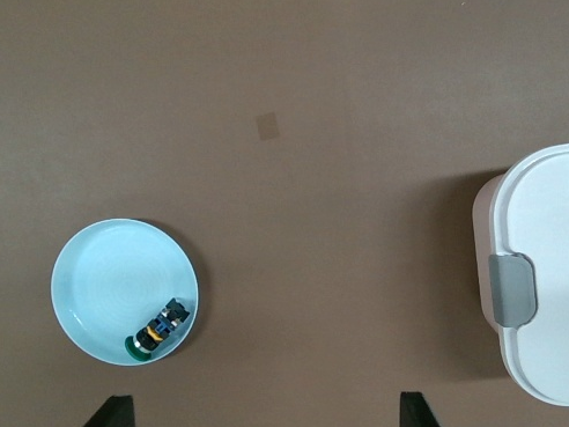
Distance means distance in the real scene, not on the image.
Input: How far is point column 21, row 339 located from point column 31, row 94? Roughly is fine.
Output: ~315 millimeters
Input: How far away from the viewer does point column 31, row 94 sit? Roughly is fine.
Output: ~566 millimeters
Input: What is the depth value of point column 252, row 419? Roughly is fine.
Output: ~567 millimeters
